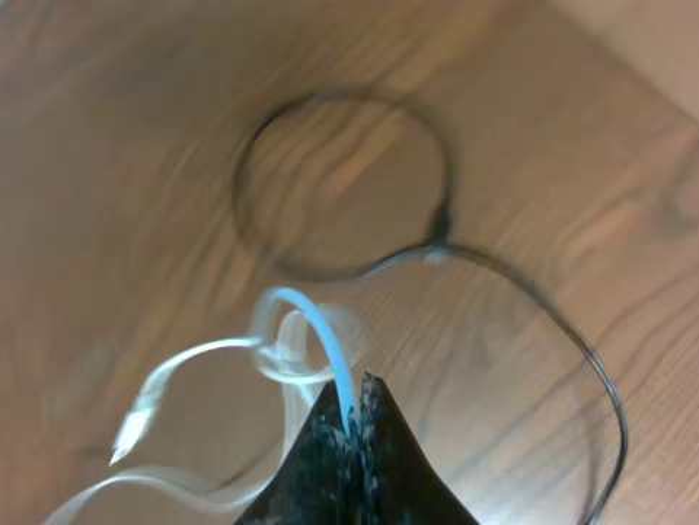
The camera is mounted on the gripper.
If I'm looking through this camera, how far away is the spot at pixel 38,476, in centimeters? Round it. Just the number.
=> 36
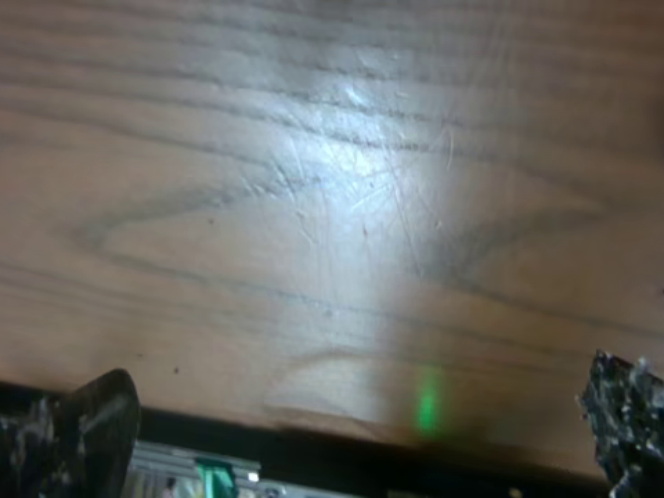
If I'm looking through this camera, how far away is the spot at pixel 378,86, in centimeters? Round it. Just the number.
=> 11
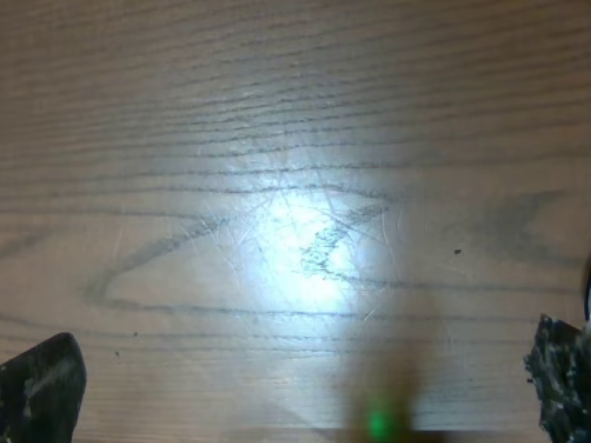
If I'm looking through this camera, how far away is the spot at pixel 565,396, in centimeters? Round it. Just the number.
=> 8
